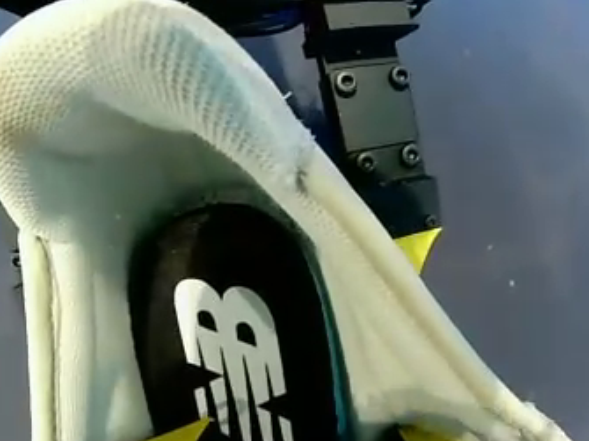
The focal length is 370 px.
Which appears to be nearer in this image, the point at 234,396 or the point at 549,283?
the point at 234,396

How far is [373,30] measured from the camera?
75 mm

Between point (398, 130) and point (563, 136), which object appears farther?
point (563, 136)

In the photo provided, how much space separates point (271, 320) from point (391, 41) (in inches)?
3.07

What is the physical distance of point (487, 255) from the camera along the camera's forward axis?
0.14 m

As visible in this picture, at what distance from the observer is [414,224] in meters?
0.09

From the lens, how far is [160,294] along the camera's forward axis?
0.320ft

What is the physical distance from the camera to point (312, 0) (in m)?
0.07

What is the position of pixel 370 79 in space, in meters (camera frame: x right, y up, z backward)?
(0.018, 0.034, -0.084)

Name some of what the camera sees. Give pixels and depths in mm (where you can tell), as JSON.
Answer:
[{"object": "shoe", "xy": [150, 97]}, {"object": "black insole", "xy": [248, 362], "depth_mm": 94}]

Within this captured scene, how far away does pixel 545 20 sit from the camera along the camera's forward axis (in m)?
0.19

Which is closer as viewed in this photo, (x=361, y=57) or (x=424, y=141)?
(x=361, y=57)

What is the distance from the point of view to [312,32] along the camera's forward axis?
8.0cm

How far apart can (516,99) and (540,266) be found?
0.09 metres

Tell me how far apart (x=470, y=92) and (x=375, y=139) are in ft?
0.39

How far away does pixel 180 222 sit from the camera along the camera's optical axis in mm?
100

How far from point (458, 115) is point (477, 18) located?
3.44 inches

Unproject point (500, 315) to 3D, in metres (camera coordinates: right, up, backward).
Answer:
(0.086, -0.037, -0.135)
